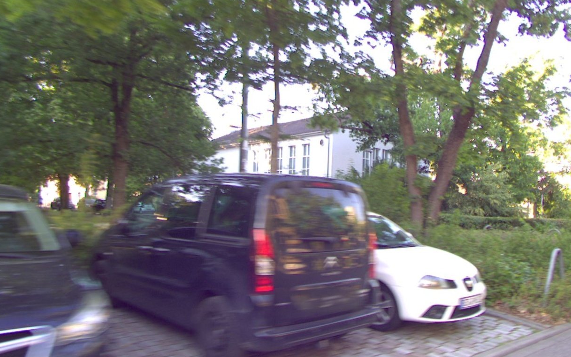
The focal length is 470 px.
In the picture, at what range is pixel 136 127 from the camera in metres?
15.9

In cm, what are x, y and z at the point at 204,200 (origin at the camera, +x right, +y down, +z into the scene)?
(-78, 20, 454)

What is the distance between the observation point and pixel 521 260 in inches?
333

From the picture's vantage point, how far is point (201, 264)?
4367 mm

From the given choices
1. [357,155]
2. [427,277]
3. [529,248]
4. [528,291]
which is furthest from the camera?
[357,155]

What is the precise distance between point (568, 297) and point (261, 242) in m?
5.40

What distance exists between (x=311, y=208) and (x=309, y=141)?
33.0 meters

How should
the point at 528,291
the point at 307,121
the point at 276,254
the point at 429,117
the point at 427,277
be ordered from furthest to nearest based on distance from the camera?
the point at 429,117 > the point at 307,121 > the point at 528,291 > the point at 427,277 > the point at 276,254

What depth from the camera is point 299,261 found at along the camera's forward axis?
4.06 metres

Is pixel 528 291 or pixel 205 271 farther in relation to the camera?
pixel 528 291

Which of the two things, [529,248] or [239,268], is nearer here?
[239,268]

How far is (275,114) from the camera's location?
10.3m

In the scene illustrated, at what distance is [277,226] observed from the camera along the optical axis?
3.95 metres

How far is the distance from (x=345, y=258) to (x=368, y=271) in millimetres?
499

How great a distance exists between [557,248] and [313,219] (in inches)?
256

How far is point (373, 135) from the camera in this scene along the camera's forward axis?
3287 centimetres

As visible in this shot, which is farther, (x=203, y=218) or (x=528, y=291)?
(x=528, y=291)

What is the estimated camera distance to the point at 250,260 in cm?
387

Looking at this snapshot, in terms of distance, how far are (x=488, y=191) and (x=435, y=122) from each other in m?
7.52

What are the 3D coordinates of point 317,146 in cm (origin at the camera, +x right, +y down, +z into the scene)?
(253, -237, 3617)

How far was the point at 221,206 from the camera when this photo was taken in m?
4.34

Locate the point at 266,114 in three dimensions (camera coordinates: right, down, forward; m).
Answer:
(-0.42, -1.37, 10.51)

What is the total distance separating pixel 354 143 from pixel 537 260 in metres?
28.5
